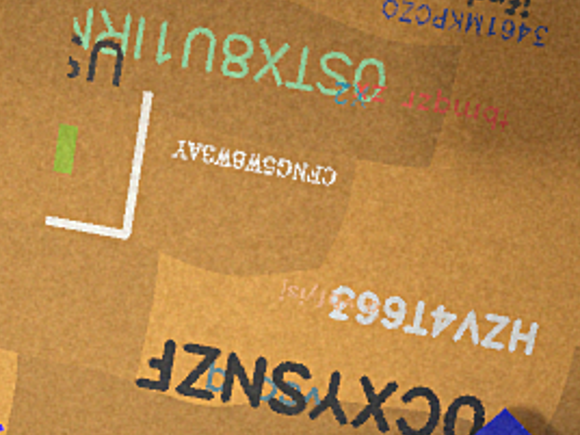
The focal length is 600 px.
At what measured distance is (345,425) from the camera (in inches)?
5.36

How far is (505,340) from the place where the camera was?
13.5 centimetres

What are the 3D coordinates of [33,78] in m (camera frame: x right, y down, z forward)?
(-0.057, -0.030, 0.131)

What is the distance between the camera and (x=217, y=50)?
13.1 centimetres

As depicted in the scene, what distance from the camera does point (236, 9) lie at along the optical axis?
130 millimetres

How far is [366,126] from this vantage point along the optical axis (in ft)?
0.43

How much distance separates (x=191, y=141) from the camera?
0.433 feet

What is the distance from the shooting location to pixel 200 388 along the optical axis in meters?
0.14

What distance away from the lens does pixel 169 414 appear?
136mm

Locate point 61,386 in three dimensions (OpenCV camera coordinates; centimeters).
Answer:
(-5.3, 3.9, 13.6)

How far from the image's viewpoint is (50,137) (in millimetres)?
132
